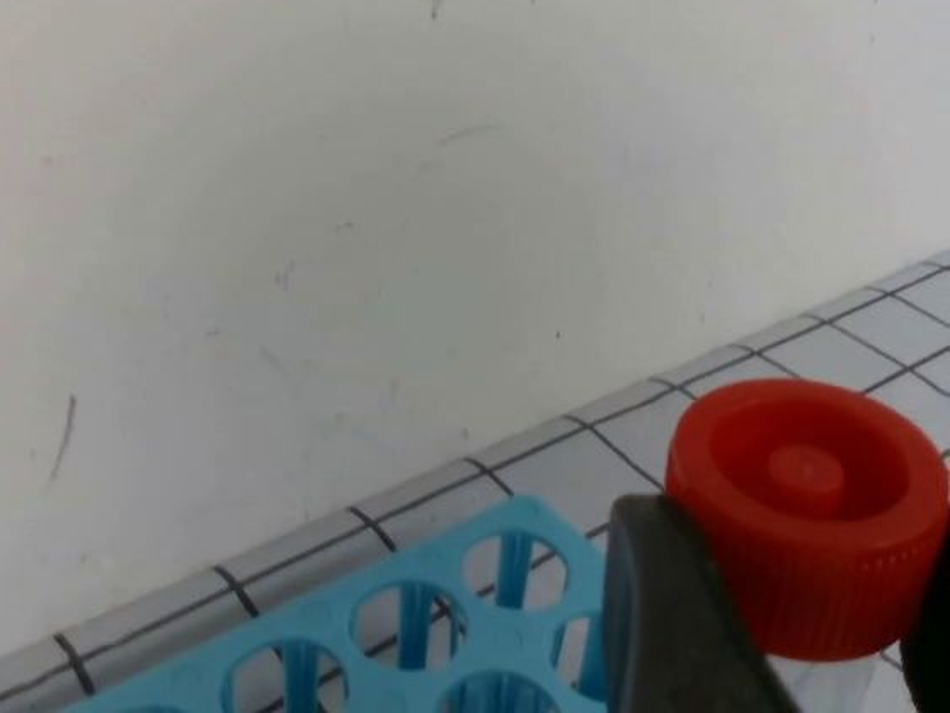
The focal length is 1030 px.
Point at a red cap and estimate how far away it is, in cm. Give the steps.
Position in the image: (811, 487)
Edges: (748, 382), (900, 636)
Apparent span = sqrt((900 - 748)^2 + (636 - 382)^2) = 296 px
Physical span: about 3.3 cm
Distance from the camera = focal length * physical span / apparent span = 1030 * 3.3 / 296 = 11.5 cm
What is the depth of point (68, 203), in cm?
24.9
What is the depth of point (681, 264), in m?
0.41
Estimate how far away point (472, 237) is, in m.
0.33
